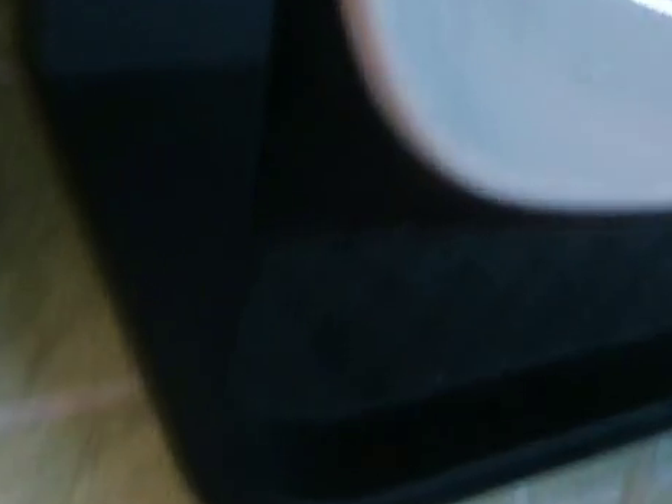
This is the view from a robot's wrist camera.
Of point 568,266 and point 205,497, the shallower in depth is point 205,497.
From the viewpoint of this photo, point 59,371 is 15 cm away.
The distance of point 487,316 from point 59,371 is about 7 cm.
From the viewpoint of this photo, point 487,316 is 19 cm away.
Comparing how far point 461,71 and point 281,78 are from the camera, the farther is point 461,71.
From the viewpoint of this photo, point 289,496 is 16 cm away.
